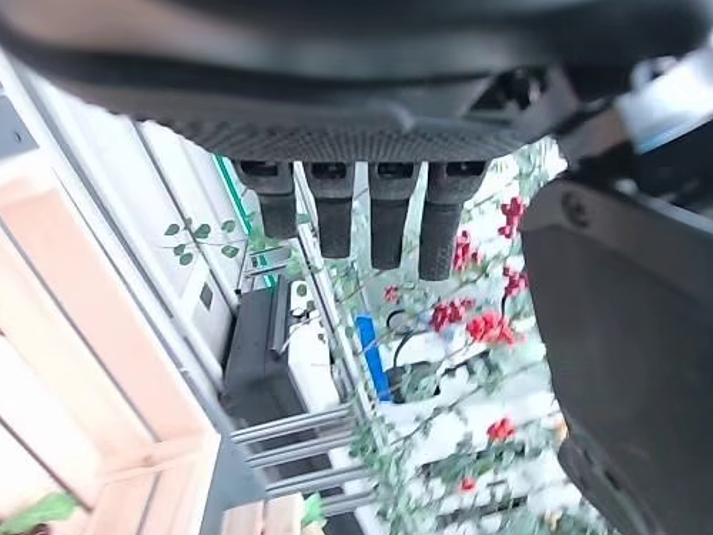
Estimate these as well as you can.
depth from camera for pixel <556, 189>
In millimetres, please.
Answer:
It's about 75 millimetres away.
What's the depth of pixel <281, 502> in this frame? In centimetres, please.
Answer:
Roughly 75.2 centimetres from the viewpoint.
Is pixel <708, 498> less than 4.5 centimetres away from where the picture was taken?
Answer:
no
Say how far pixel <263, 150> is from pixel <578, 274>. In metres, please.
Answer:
Estimated: 0.062 metres.
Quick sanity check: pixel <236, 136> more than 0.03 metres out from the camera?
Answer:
yes
